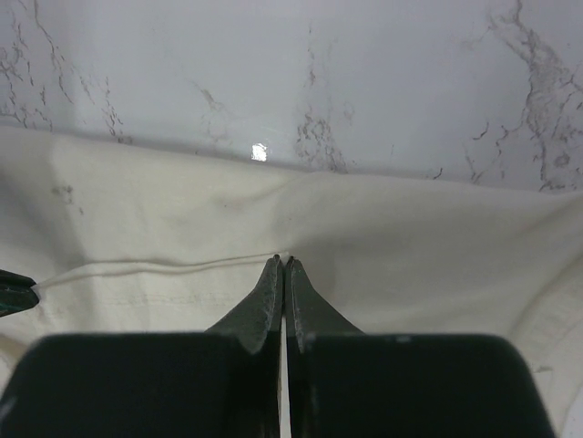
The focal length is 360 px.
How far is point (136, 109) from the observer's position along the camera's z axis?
177 mm

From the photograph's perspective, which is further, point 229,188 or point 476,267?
point 229,188

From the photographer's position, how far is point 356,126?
14.3 centimetres

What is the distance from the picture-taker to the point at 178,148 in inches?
6.85

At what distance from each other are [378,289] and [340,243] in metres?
0.026

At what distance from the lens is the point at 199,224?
0.576 ft

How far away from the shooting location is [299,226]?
15.5 centimetres

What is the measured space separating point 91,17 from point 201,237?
0.120 metres

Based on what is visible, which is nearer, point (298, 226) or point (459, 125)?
point (459, 125)

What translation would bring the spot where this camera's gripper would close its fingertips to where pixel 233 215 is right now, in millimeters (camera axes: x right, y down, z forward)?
(-24, -23, 18)

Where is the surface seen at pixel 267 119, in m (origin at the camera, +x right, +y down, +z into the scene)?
(-0.010, -0.043, 0.155)

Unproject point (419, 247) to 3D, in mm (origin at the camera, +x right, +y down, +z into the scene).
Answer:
(52, 11, 142)

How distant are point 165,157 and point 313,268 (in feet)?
0.296

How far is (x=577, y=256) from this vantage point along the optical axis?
0.415 ft

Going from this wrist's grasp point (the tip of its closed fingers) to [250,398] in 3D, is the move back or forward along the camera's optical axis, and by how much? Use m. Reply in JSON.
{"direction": "back", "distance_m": 0.096}

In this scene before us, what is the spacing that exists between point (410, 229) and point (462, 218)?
19mm

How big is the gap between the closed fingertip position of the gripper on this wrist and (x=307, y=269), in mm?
14

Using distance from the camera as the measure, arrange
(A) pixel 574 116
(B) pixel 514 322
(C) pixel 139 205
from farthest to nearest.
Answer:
(C) pixel 139 205
(B) pixel 514 322
(A) pixel 574 116

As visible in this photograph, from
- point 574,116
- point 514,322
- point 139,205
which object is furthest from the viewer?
point 139,205

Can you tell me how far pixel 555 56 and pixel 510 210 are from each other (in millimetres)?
52

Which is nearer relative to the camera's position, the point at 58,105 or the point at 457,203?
the point at 457,203

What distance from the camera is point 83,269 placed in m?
0.209

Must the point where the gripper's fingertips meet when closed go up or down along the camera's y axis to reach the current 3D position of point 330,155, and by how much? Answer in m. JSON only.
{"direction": "up", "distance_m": 0.048}

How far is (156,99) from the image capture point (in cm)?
17.1

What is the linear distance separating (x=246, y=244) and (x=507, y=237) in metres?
0.108

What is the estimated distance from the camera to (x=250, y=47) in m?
0.149

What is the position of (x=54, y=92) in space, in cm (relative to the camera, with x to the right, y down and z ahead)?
(-12.8, -6.9, 19.2)
